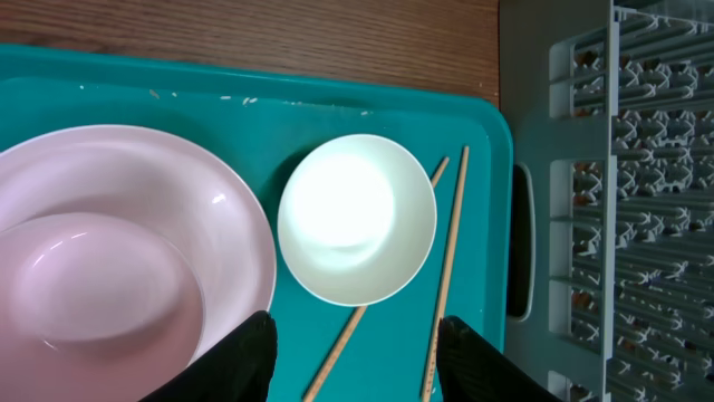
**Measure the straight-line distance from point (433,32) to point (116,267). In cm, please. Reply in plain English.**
Somewhere around 30.7 cm.

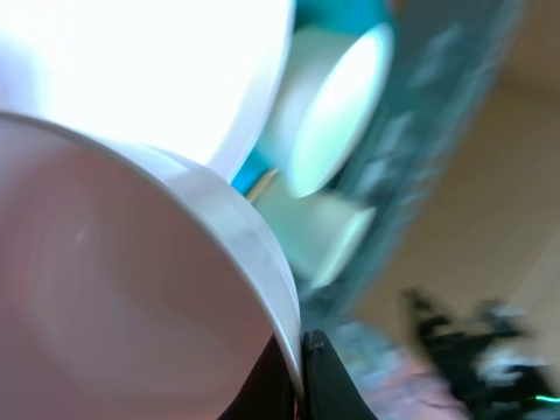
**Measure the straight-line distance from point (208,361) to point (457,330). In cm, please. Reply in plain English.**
Somewhere around 40.3 cm.

